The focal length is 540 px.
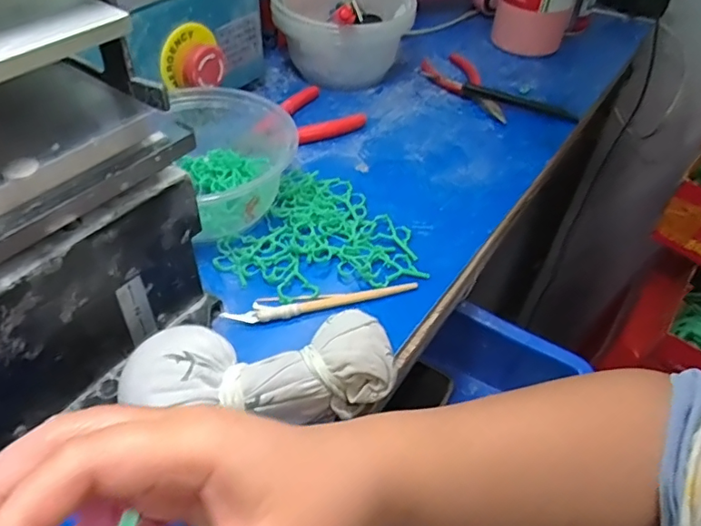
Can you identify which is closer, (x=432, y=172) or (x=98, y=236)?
(x=98, y=236)

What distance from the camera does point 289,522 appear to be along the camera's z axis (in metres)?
0.17

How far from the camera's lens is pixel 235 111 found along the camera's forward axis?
41.2cm

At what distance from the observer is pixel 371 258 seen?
14.28 inches

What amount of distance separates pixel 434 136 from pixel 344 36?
12.0 centimetres

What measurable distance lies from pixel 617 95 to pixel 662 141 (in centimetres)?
9.0

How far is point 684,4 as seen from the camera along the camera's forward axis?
70.4 centimetres

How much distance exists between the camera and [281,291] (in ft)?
1.15

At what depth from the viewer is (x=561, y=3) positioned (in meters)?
0.56

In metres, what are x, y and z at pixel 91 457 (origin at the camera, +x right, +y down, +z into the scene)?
(-0.075, 0.056, 0.155)

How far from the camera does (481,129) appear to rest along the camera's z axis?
19.55 inches

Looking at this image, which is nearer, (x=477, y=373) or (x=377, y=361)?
(x=377, y=361)

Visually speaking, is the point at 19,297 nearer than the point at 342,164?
Yes

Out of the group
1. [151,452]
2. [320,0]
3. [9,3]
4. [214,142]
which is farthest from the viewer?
[320,0]

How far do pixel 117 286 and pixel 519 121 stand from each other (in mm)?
391

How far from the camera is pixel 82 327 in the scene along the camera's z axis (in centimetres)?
25.4

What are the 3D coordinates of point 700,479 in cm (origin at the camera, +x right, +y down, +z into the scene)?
(16.0, 9.9, 24.5)

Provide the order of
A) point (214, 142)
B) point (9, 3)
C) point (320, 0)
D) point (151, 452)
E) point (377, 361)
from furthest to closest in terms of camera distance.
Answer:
point (320, 0) > point (214, 142) > point (377, 361) > point (9, 3) > point (151, 452)

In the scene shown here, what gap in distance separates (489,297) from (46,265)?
3.579ft

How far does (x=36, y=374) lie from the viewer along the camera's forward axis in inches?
9.68

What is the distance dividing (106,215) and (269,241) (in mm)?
142

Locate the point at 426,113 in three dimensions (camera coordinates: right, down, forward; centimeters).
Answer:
(7.1, -14.1, 50.5)

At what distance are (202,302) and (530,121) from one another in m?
0.35
